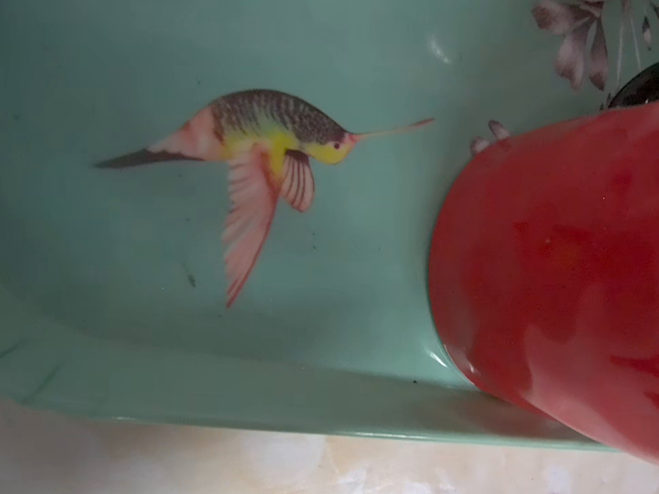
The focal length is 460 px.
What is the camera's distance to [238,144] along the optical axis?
124mm

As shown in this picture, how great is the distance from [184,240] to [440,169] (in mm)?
74

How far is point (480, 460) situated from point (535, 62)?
0.13 m

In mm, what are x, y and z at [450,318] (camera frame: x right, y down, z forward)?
(36, 20, 131)

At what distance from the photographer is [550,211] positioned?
9.8 centimetres

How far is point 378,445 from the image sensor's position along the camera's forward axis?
0.454 ft

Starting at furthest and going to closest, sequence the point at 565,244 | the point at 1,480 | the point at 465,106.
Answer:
the point at 465,106 → the point at 1,480 → the point at 565,244

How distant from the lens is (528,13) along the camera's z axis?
0.15 meters

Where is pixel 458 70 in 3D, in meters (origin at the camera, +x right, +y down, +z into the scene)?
(0.041, -0.052, 0.143)

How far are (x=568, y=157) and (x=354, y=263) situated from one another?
6.3 cm

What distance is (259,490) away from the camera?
0.419ft

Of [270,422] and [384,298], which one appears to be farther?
[384,298]

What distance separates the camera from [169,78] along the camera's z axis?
119 mm

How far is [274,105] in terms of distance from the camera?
12.6cm

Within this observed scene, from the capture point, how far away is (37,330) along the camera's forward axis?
0.11 metres

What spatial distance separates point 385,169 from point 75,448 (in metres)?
0.10

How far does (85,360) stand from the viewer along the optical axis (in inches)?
4.28

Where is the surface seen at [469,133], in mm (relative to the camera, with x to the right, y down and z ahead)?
(46, -34, 144)

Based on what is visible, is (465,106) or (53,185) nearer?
(53,185)

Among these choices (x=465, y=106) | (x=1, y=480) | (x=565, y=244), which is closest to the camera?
(x=565, y=244)

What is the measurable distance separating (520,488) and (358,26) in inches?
6.14

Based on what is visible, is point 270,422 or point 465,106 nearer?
point 270,422

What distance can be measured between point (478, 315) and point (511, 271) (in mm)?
18
